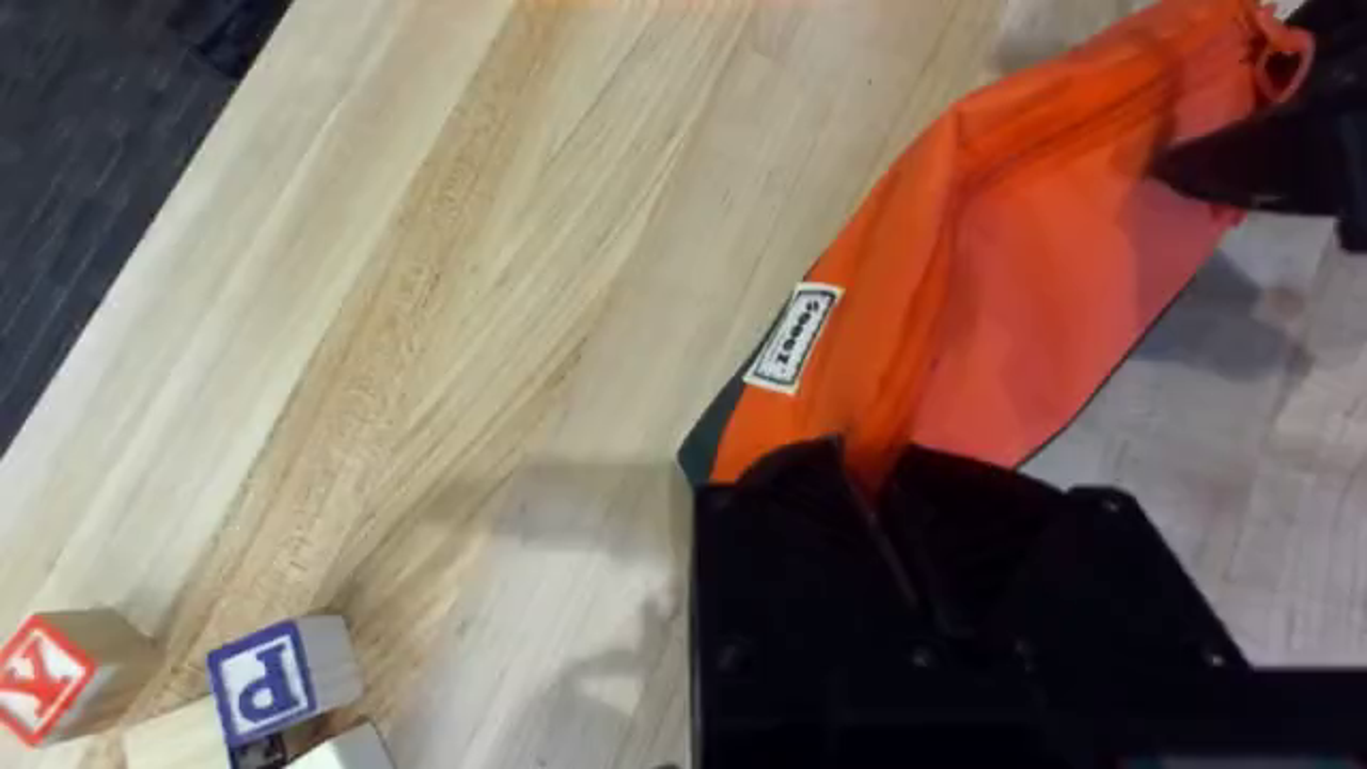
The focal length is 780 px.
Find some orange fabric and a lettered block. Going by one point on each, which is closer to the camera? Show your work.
Orange fabric: at (1017, 253), depth ≈ 20.3 cm
Lettered block: at (287, 671), depth ≈ 23.4 cm
Compare the depths: 20.3 < 23.4
Closer to the camera: orange fabric
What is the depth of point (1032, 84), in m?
0.21
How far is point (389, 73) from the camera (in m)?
0.31
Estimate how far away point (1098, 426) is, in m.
0.27
